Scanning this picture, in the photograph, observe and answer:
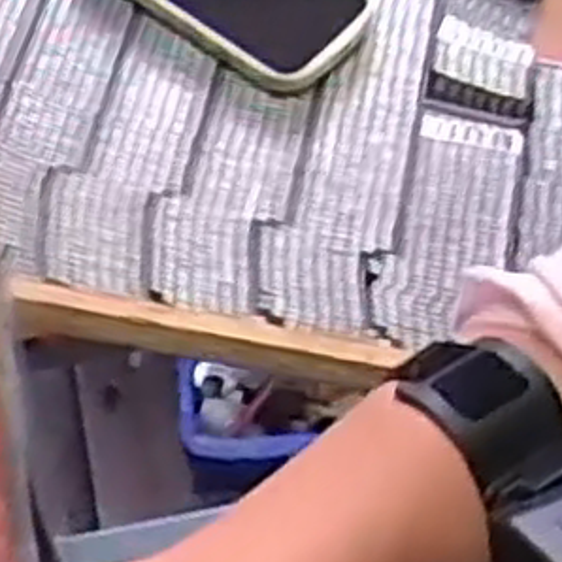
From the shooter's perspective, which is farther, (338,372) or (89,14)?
(89,14)

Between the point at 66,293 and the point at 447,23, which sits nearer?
the point at 66,293

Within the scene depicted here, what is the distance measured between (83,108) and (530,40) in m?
0.250

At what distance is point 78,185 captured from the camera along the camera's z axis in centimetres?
66.7

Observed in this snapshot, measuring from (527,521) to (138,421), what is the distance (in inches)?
31.49

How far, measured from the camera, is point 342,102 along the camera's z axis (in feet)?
2.302

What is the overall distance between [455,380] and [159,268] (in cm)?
27.5

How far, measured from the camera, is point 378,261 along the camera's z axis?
2.132 feet

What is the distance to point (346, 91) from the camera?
2.310 feet

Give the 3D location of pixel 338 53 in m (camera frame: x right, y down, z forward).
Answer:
(0.031, -0.121, 0.709)

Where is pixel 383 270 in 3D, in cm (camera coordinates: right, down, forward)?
(4.9, -0.5, 64.7)

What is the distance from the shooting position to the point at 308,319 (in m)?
0.630

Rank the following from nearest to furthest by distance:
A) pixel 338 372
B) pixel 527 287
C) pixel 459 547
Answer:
1. pixel 459 547
2. pixel 527 287
3. pixel 338 372

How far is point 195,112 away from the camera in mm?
692

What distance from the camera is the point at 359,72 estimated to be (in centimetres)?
71.1

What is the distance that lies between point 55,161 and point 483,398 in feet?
1.151

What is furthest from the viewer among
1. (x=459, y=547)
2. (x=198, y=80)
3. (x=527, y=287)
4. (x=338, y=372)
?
(x=198, y=80)

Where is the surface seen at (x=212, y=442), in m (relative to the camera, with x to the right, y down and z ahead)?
(-0.056, 0.130, 1.089)

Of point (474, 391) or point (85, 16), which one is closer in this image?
point (474, 391)

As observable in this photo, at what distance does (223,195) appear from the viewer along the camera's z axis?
0.664m

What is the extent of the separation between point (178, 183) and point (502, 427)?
0.319 m

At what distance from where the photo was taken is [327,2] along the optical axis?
0.724 m
